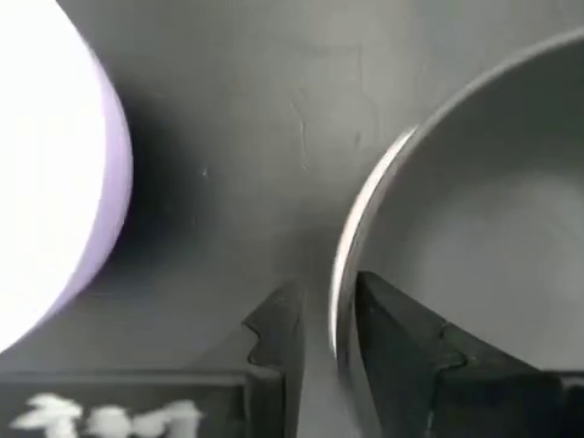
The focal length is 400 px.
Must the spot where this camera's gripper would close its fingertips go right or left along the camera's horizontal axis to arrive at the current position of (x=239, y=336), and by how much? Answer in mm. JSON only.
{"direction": "left", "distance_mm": 19}

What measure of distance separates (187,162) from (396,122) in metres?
0.102

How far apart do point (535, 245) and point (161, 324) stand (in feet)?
0.560

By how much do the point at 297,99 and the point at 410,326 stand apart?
5.60 inches

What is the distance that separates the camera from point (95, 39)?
7.58 inches

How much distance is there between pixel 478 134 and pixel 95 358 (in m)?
0.200

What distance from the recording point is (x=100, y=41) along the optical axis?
0.192 metres

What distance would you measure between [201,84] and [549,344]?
0.189 m

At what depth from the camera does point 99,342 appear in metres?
0.196

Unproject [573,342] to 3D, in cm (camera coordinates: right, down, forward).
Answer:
(11.0, 4.8, 15.0)

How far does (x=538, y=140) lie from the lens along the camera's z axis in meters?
0.136

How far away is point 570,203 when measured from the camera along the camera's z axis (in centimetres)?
14.8

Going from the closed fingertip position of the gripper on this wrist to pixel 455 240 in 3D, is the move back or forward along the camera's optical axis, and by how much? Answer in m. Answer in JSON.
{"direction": "forward", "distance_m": 0.042}

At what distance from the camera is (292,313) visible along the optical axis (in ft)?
0.256

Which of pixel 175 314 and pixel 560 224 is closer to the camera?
pixel 560 224

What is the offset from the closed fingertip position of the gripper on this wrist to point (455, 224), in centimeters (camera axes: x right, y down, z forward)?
(5.3, -1.7, 4.1)

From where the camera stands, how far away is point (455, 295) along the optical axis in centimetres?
15.1

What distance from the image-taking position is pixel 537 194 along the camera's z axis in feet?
0.486

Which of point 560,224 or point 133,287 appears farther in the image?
point 133,287

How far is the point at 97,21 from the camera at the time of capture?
19.2cm

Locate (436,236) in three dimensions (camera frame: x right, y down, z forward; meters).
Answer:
(0.055, 0.007, 0.149)

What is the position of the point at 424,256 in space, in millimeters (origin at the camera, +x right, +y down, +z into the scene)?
(50, 14, 149)

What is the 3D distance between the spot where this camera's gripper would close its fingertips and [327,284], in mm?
79

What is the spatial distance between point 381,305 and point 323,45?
14.7 cm

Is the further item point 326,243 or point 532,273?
point 326,243
